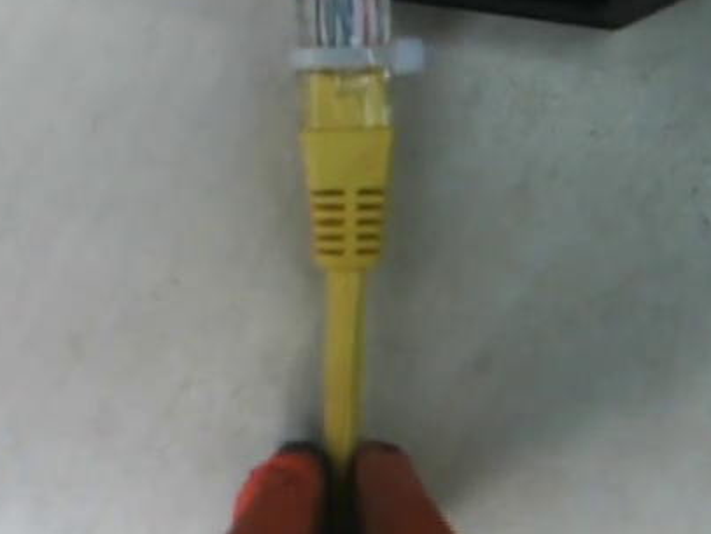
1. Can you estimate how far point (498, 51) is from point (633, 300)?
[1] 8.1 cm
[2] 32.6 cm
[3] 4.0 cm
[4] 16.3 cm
3
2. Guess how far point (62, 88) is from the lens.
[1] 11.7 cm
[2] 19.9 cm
1
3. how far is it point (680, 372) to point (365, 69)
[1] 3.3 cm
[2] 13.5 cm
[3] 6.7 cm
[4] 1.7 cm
3
